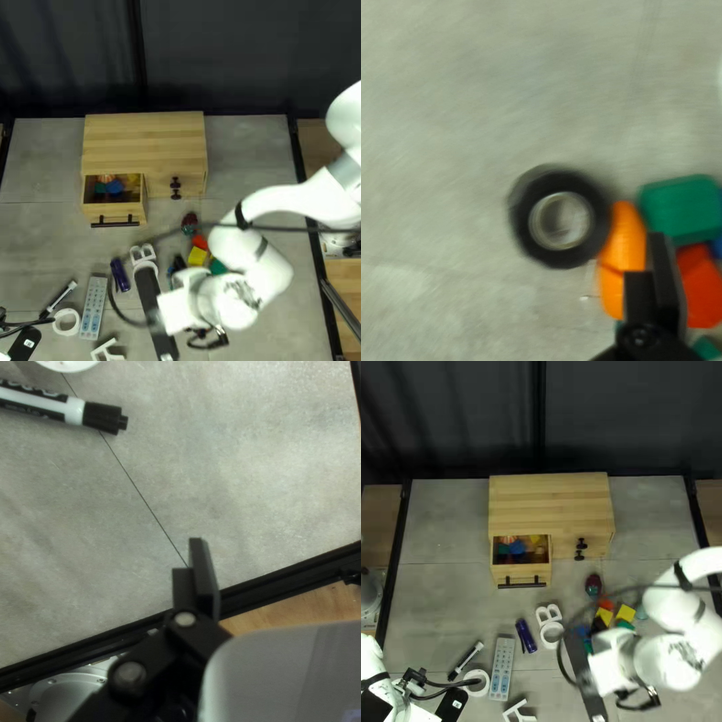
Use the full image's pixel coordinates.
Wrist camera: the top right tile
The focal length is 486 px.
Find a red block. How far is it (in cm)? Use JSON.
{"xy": [707, 288], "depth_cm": 29.0}
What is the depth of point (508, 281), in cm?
29.5
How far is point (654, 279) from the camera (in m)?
0.123
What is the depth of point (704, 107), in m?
0.300
